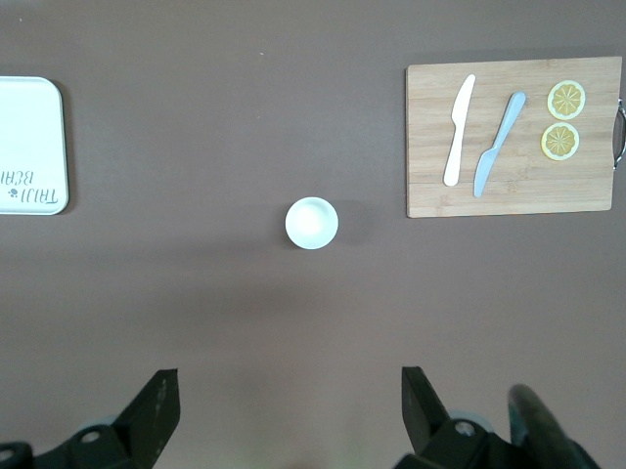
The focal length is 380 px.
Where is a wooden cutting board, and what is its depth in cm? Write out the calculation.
Location: (526, 183)
Opposite edges: (511, 62), (517, 213)
Size in the image = sqrt((517 - 511)^2 + (213 - 62)^2) = 151 px
Real size ≈ 23.7 cm
Distance from the camera = focal length * real size / size in the image = 380 * 23.7 / 151 = 59.6 cm
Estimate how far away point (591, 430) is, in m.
0.67
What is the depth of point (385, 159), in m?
0.61
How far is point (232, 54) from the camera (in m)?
0.60
